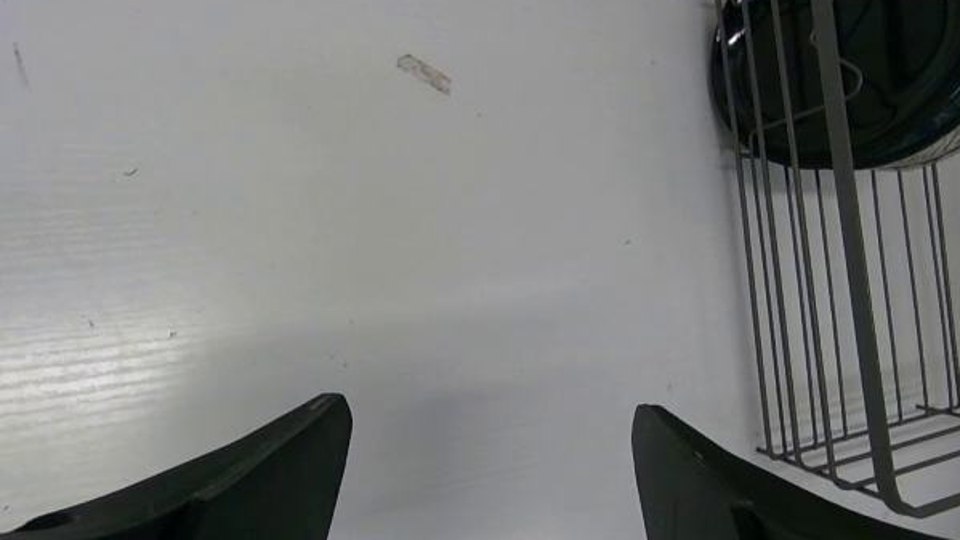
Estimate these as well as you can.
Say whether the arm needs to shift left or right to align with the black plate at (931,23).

right

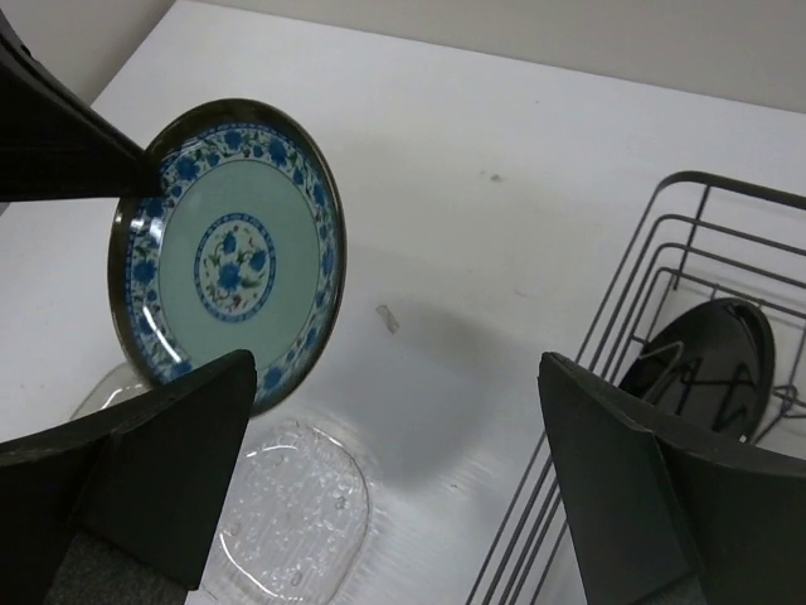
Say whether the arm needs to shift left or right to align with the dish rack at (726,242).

right

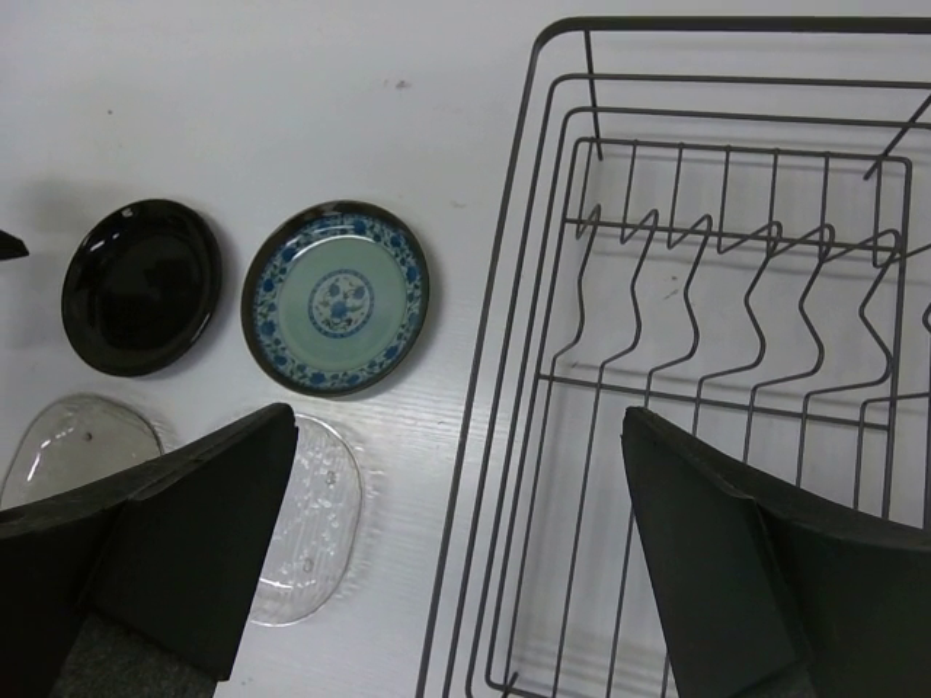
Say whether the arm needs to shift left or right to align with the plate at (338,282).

left

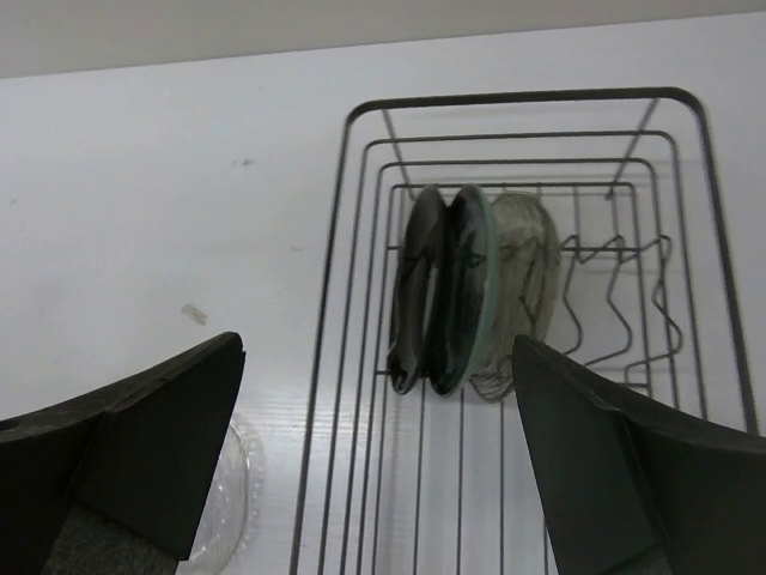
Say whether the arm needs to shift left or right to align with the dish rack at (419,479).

right

